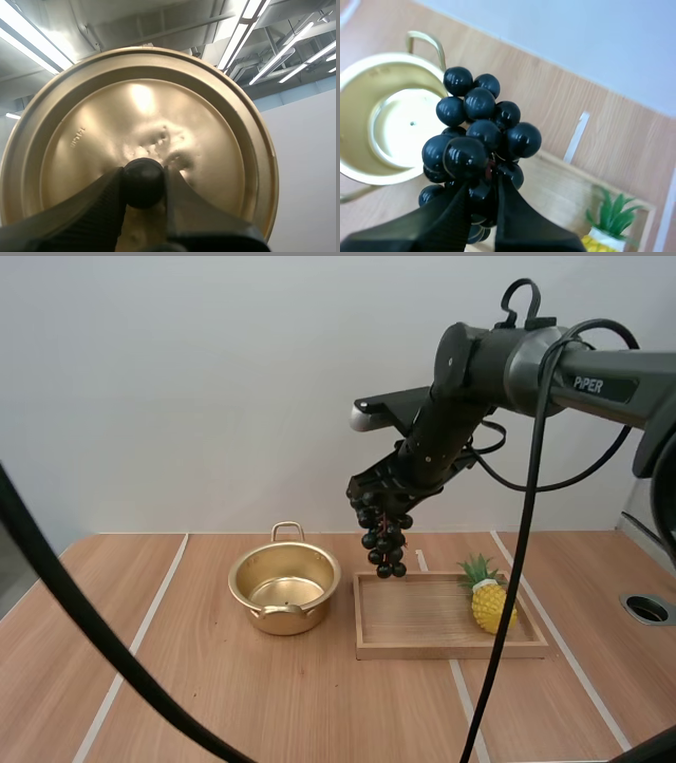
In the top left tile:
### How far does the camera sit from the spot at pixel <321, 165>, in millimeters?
Approx. 533 mm.

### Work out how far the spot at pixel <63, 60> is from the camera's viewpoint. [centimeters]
Approx. 216.8 cm.

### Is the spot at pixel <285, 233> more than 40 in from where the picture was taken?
No.

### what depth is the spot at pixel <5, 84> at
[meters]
Approx. 2.710 m.

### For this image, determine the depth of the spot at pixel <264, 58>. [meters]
Approx. 4.497 m.

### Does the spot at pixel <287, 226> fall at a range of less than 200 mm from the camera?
No.

